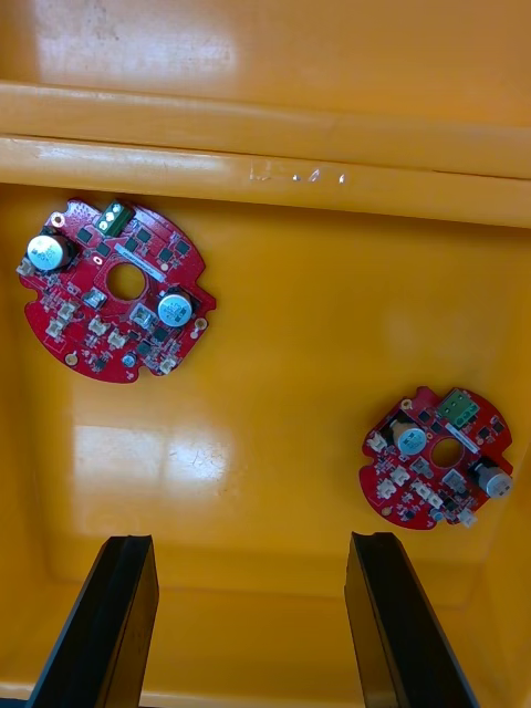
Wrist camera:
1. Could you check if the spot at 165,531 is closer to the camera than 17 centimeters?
no
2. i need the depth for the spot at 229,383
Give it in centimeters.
I'd say 24.3 centimeters.
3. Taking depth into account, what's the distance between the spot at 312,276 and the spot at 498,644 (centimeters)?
Roughly 26.2 centimeters.
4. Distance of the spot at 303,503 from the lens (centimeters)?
I'd say 27.5 centimeters.
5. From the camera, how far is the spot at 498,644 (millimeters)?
272 millimeters or so.
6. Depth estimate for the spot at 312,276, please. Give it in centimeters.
Roughly 22.0 centimeters.
